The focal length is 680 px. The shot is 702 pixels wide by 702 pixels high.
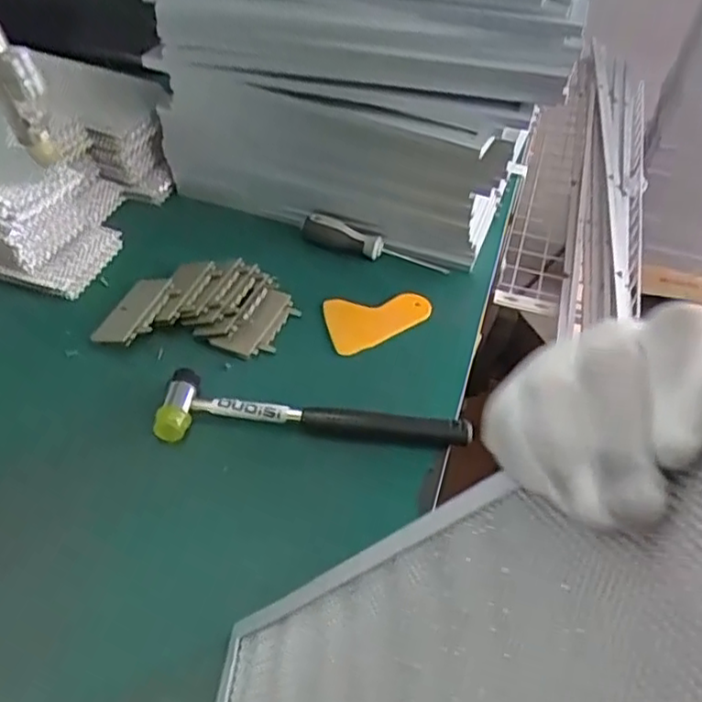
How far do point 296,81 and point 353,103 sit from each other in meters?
0.051

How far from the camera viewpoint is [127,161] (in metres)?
0.707

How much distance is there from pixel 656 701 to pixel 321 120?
0.508 meters

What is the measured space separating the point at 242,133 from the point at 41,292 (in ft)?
0.791

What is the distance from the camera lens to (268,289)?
627 millimetres

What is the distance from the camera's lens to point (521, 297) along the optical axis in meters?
0.955

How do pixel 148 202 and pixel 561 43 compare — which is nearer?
pixel 561 43

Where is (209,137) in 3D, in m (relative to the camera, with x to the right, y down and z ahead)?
(-0.141, -0.212, 0.678)

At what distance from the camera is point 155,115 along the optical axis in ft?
2.294

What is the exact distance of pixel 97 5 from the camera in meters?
0.958

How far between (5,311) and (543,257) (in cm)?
77.7

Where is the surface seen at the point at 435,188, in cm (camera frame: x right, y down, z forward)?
(7.8, -15.0, 62.8)

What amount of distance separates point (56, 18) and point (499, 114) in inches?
30.91

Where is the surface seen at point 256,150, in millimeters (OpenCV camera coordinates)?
(-93, -196, 669)

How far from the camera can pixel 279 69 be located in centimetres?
56.4

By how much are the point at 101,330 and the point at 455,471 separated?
1.075 feet

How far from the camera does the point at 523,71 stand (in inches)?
20.41

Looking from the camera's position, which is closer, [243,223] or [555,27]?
[555,27]

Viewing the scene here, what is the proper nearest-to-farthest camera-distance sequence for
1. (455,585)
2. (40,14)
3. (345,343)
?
(455,585), (345,343), (40,14)

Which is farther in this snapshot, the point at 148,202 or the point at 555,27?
the point at 148,202

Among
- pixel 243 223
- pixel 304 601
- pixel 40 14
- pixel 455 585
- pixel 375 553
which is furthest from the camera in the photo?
pixel 40 14

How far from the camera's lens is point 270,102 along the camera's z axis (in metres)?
0.603

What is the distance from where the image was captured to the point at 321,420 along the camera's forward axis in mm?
534
